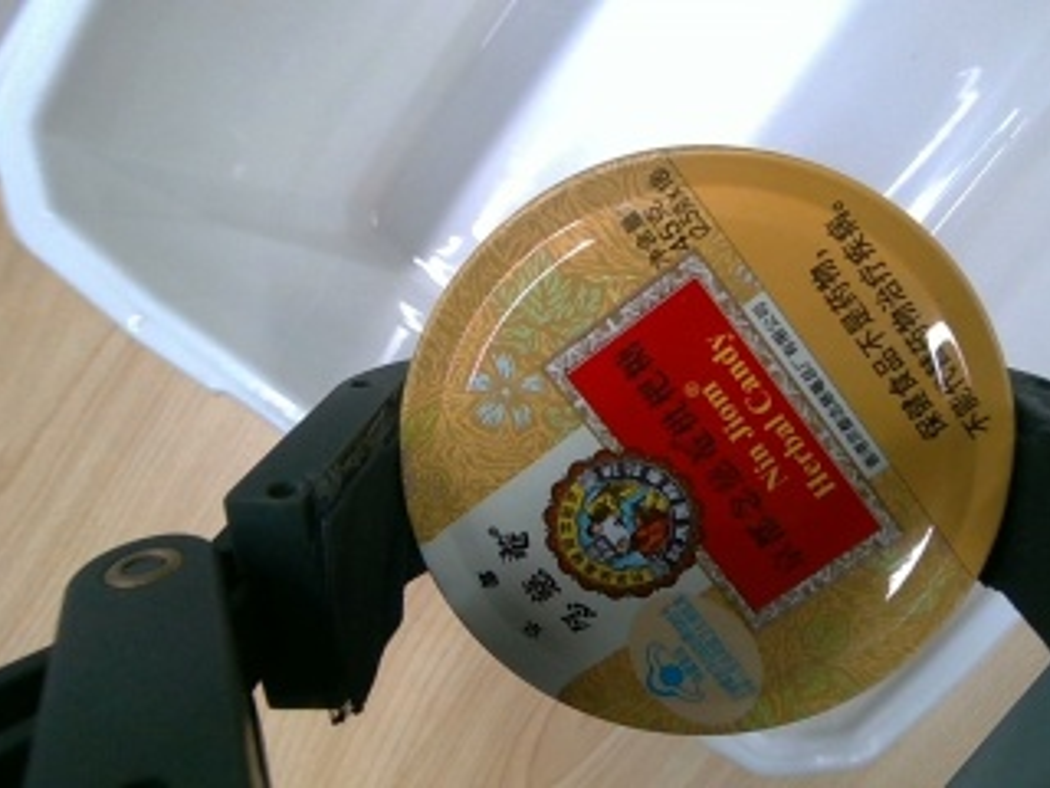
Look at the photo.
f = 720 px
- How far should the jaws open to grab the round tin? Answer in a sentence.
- I'd say 61 millimeters.
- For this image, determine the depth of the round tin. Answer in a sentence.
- That's 69 millimeters.
